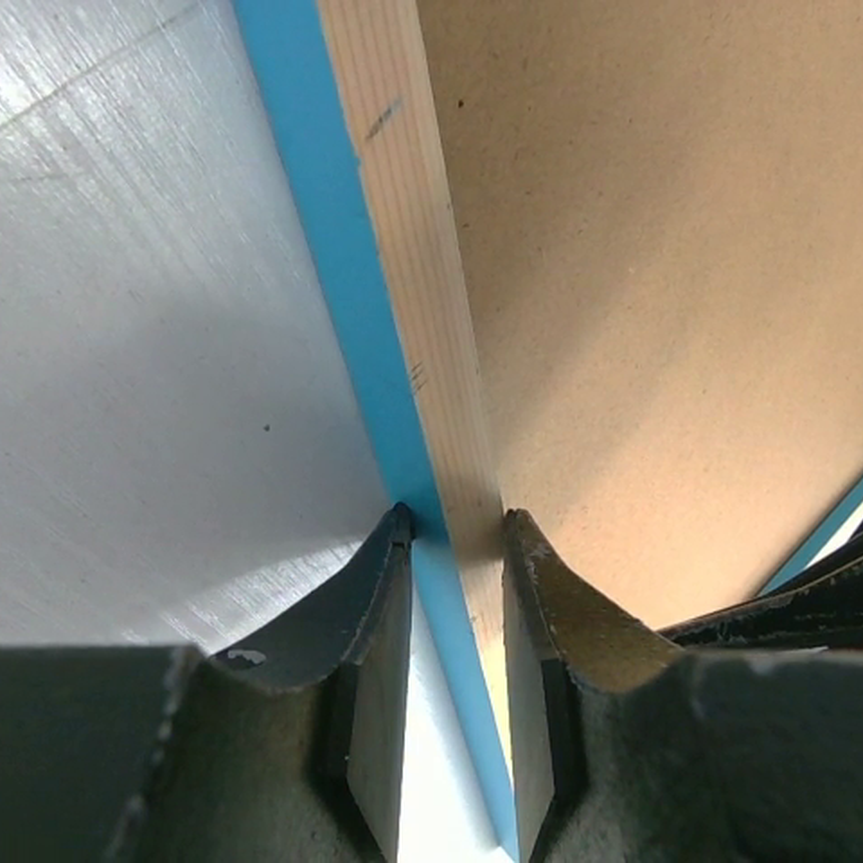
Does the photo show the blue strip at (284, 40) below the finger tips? No.
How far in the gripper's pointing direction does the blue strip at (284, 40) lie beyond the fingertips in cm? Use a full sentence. The fingertips would draw even with the blue strip at (284, 40) after a forward move of 1.2 centimetres.
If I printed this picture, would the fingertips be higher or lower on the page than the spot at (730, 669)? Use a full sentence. In the picture, the fingertips appear higher than the spot at (730, 669).
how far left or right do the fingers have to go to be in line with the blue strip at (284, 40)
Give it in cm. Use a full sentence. The horizontal offset in the image from the tool tip to the blue strip at (284, 40) is 2.1 centimetres to the left.
